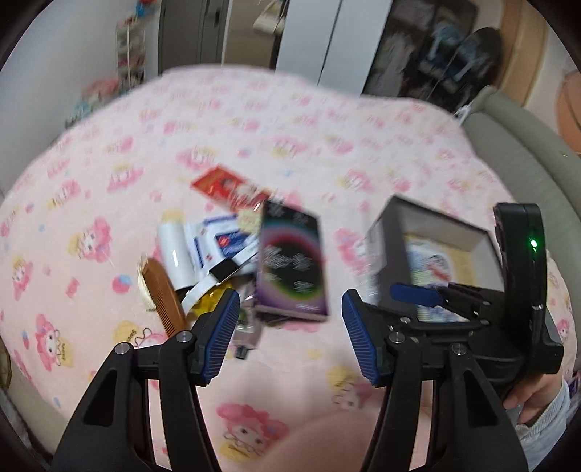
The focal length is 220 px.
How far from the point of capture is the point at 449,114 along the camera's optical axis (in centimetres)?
87.5

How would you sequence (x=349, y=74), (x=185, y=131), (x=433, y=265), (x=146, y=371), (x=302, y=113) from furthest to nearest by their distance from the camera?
(x=349, y=74) > (x=302, y=113) > (x=185, y=131) > (x=433, y=265) > (x=146, y=371)

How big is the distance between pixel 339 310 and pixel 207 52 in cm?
268.8

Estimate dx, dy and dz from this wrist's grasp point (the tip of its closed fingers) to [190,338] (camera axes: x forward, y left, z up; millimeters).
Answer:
(-57, 38, -5)

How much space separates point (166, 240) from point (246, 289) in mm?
131

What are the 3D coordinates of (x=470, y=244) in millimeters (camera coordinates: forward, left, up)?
(397, -423, -18)

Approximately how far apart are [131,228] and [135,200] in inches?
2.59

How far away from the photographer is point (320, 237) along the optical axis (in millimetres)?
361

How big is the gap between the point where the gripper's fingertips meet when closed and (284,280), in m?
0.154

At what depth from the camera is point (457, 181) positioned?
2.000 ft

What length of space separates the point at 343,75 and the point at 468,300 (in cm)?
196.6

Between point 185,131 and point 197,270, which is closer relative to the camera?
point 197,270

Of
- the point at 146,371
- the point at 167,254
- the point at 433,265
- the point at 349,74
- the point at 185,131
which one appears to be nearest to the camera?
the point at 146,371

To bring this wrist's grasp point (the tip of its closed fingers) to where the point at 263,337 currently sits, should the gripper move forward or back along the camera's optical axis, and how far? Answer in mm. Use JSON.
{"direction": "forward", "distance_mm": 134}

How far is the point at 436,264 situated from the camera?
346mm

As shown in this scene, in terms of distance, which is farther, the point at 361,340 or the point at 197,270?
the point at 197,270

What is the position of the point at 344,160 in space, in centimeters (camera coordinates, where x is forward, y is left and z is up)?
(54.4, -14.4, 19.8)

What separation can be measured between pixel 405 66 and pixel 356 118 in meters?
1.347

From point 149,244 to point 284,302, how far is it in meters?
0.221

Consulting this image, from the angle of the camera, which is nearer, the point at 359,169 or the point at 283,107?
the point at 359,169

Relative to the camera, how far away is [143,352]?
0.217 feet

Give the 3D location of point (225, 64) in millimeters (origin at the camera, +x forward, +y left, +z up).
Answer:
(1522, 578, 1560)

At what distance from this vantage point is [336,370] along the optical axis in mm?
251

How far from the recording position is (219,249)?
29.8 cm

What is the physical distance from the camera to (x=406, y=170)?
0.598 metres

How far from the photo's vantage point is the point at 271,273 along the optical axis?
28.0 centimetres

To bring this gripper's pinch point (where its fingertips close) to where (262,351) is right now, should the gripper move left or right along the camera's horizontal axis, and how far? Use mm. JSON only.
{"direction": "left", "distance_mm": 34}
